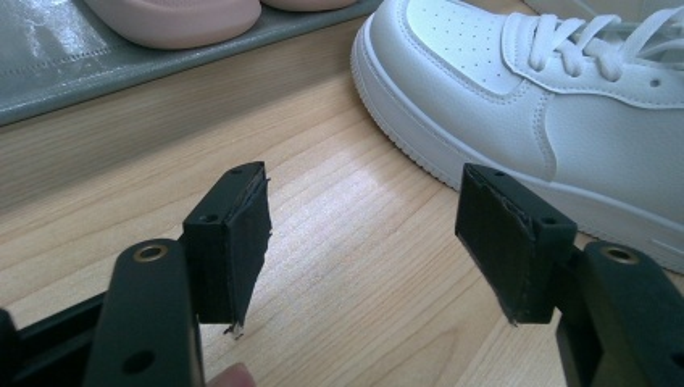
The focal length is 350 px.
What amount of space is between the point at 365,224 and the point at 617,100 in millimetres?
135

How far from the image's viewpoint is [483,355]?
16.1 cm

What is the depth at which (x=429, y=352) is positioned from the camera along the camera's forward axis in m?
0.156

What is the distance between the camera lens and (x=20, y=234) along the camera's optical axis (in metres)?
0.139

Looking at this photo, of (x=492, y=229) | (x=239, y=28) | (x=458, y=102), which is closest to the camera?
(x=492, y=229)

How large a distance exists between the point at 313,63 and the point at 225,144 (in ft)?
0.290

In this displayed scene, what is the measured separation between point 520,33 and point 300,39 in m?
0.137

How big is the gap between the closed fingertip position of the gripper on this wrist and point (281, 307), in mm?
70

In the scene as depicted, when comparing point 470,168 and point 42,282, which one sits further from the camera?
point 42,282

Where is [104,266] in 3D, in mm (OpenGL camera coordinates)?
(-96, -30, -140)

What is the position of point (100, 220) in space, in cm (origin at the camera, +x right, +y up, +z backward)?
(-10.3, -1.1, -14.9)

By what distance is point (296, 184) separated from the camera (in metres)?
0.182

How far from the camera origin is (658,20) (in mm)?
171

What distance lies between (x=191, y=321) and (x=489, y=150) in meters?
0.168

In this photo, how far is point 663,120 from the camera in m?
0.163

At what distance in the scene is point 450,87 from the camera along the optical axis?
0.584 feet

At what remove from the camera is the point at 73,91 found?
170mm

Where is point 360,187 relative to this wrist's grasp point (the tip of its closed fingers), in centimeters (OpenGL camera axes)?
(0.0, 0.5, -8.0)

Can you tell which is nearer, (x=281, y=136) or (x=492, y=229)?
(x=492, y=229)

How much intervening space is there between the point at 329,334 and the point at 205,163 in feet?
0.333

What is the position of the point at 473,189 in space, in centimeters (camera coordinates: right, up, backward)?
(3.8, 0.1, -10.0)

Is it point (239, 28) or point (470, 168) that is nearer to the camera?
point (470, 168)

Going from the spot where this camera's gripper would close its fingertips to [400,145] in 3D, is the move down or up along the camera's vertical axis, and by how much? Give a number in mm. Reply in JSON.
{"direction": "up", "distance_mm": 30}

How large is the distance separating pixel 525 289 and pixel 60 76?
0.719 feet

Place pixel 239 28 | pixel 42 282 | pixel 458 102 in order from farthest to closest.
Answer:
pixel 239 28, pixel 458 102, pixel 42 282

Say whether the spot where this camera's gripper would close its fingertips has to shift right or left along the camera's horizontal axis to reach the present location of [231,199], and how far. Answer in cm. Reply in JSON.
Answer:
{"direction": "left", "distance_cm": 3.6}

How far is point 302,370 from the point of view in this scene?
14.0cm
